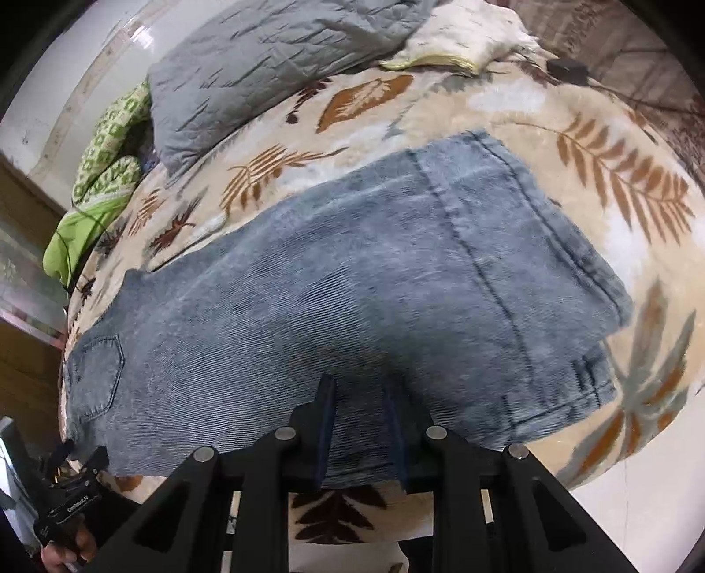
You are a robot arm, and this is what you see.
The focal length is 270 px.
Estimate the camera's range to point [563, 313]. Report lengths in cm. Round it. Number only.
=> 10
Tell me how far into the scene point [309, 480] sits, measured from the camera. Report lengths in cm. Round it. Number only.
=> 6
What is the depth value of point [305, 367] (cm)? Round it. Number only.
=> 13
depth from camera for point [319, 420]
Report lengths in cm. Round it. Number only.
=> 9
I need the actual distance from point [143, 380] to point [511, 316], not the on-screen one. Report lengths in cm. Round it. Number only.
=> 28
For this image, is the camera closer to point [511, 316] or not, when compared with point [143, 380]?
=> yes
i need the depth for point [273, 172]
Report lengths in cm. Round it. Number only.
=> 22
Say how far point [273, 172] is from point [309, 480]. Report lengths in cm. Round it. Number only.
=> 25
